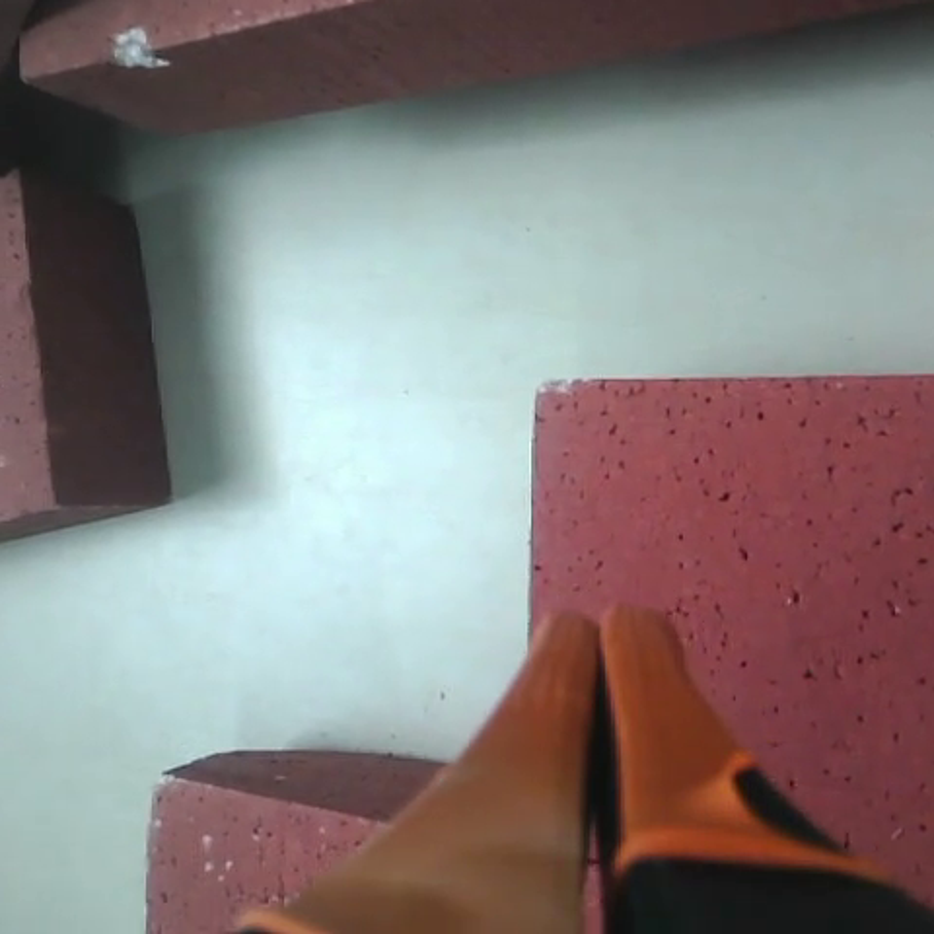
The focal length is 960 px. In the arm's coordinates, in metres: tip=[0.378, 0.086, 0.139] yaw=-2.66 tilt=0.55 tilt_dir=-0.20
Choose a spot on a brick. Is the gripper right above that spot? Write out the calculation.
Brick: pixel (884, 606)
Where the gripper would land: (799, 559)
Gap right in the picture ≈ 0.019 m
Gap up in the picture ≈ -0.009 m
Picture right, in the arm's axes = (cos(yaw), sin(yaw)) = (cos(-2.66), sin(-2.66)) = (-0.886, -0.463)
Picture up, in the arm's axes = (-sin(yaw), cos(yaw)) = (0.463, -0.886)
Move = gap right · picture right + gap up · picture up = 0.019 · (-0.886, -0.463) + (-0.009) · (0.463, -0.886) = (-0.021, -0.001) m
New position = tip + move = (0.378, 0.086) + (-0.021, -0.001) = (0.357, 0.085) m
Length of the move = √((-0.021)² + (-0.001)²) = 0.021 m
Lined up (within 0.02 m)? 0.021 ≥ 0.02, so no
